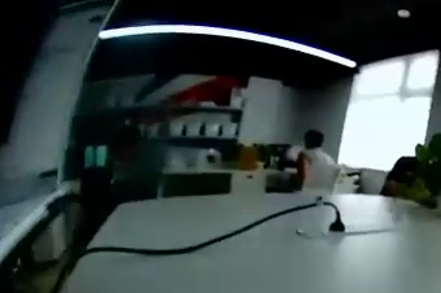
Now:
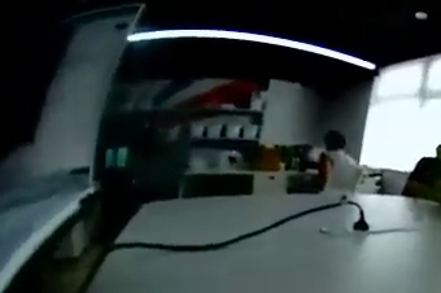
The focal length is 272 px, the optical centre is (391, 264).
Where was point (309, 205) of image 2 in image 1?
[286, 205]
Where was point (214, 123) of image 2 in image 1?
[193, 121]
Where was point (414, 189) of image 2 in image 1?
[392, 189]
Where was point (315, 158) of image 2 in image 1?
[294, 157]
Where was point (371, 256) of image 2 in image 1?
[349, 257]
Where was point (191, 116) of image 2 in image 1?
[171, 113]
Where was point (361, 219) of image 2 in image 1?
[337, 220]
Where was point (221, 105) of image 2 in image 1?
[200, 103]
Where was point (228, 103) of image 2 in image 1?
[208, 100]
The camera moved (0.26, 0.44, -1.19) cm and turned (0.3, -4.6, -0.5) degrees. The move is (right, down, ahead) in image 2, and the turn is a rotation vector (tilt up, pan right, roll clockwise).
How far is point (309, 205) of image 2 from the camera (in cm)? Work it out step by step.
Same point in image 1: (286, 205)
Lens distortion: too large to triangulate
Depth ≈ 83.3 cm
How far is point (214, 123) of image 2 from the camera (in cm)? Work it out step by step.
Same point in image 1: (193, 121)
Lens distortion: too large to triangulate
Depth ≈ 322.0 cm
